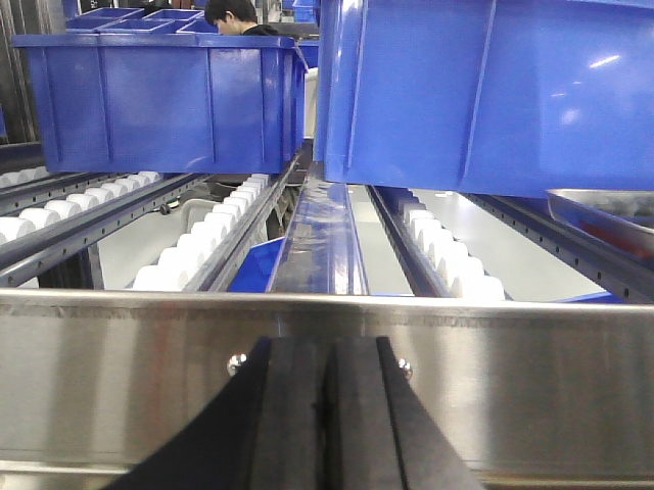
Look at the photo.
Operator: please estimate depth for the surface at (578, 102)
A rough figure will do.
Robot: ~440 mm
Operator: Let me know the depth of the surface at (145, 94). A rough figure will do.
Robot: ~640 mm
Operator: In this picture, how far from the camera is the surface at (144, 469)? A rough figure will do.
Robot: ~67 mm
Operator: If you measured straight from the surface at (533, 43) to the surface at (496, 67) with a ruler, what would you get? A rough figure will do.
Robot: ~34 mm
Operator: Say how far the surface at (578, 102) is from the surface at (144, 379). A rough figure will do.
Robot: ~421 mm
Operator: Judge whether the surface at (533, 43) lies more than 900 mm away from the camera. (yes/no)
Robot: No
